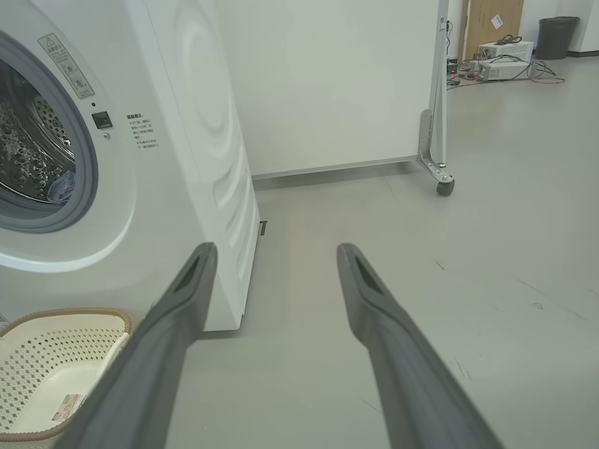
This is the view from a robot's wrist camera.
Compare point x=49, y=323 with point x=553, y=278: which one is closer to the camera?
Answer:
point x=49, y=323
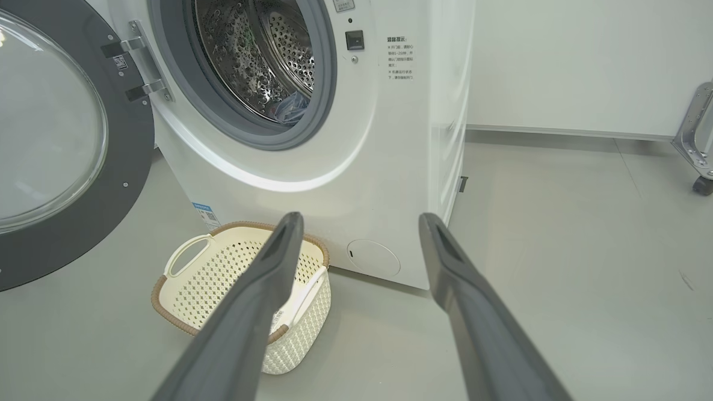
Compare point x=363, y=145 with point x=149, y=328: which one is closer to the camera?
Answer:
point x=363, y=145
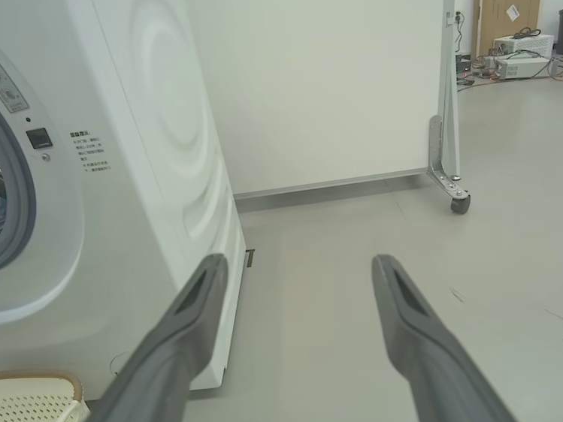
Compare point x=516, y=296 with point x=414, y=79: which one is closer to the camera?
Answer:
point x=516, y=296
